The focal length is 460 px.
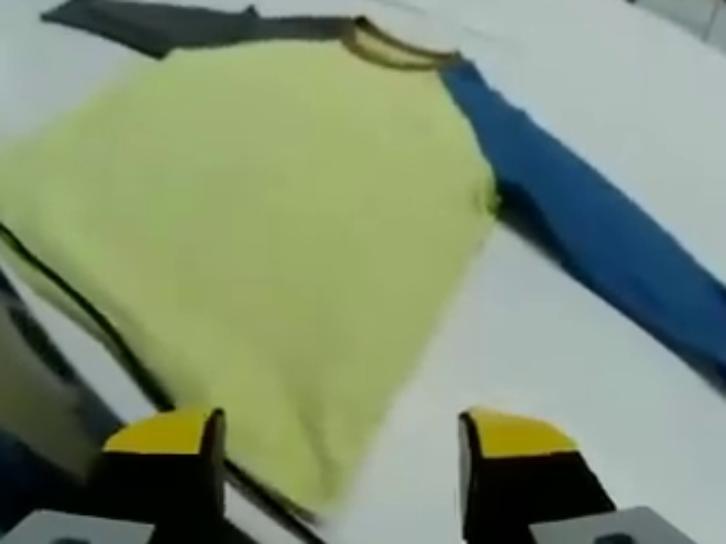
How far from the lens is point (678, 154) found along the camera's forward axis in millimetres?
431

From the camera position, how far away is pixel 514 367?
0.256 metres

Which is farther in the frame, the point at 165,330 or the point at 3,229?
the point at 3,229

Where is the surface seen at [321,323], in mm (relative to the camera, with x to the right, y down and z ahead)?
(-23, 29, 257)

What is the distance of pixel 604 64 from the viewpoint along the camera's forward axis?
549 millimetres

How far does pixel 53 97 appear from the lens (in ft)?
1.190

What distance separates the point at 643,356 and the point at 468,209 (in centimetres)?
16.4

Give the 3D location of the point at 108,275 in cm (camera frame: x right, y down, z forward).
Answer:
(-15.5, 0.6, 25.5)

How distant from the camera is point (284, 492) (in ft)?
0.641

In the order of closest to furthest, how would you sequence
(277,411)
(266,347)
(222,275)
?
(277,411) → (266,347) → (222,275)

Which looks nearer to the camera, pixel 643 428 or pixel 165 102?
pixel 643 428

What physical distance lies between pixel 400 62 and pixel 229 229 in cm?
27.9

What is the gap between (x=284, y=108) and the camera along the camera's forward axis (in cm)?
37.7

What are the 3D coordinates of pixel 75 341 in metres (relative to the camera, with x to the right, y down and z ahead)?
(-0.162, 0.044, 0.228)

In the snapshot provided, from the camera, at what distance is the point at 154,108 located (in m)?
0.360

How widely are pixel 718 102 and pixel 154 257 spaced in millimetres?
818

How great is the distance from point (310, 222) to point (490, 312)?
0.422ft

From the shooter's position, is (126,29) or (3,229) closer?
(3,229)

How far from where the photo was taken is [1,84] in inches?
14.70

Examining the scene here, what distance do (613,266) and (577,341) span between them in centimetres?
7.6

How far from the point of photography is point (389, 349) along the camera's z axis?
0.252 m

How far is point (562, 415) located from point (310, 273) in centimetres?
17.1

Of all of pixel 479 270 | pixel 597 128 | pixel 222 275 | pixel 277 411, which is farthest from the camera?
pixel 597 128
